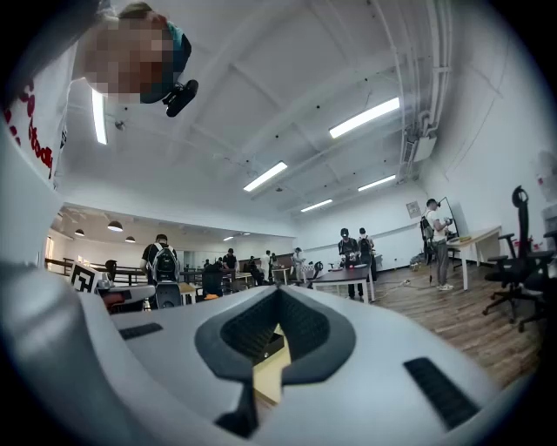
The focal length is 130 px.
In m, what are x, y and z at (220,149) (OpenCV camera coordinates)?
(-1.369, -1.657, 2.685)

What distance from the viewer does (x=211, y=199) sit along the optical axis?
342.4 cm

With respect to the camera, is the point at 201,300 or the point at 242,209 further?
the point at 242,209

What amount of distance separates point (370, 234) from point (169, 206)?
6.145 meters

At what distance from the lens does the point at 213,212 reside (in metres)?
3.401

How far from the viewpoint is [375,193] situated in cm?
416.8

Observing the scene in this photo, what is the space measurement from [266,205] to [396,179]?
4910 mm

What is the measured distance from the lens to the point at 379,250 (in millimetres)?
3902

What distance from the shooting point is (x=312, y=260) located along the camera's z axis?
5.519m

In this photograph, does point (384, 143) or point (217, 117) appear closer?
point (217, 117)

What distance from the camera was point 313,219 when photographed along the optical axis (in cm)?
564.6

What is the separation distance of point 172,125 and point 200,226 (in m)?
2.428

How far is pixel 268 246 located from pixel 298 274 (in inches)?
74.67

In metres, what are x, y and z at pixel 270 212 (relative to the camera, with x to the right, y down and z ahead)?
(-0.363, -0.297, 5.172)

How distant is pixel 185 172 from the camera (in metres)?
3.000

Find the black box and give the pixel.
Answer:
(269, 348)

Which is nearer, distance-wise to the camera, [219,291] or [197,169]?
[219,291]

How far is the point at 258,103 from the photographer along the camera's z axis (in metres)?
1.851
